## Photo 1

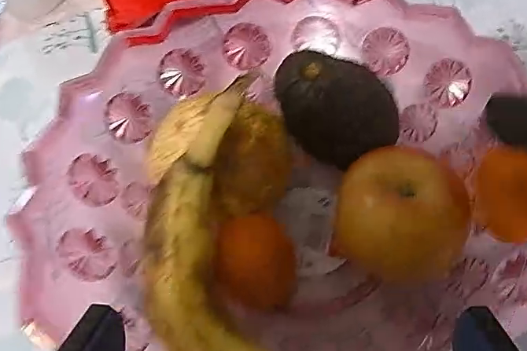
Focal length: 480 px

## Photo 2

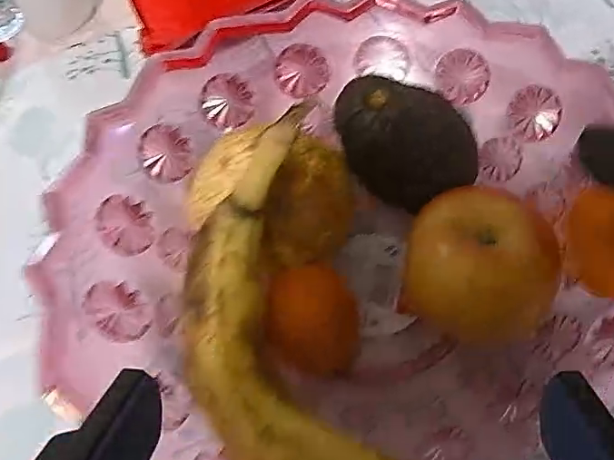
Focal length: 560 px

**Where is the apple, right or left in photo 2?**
right

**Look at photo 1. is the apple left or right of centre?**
right

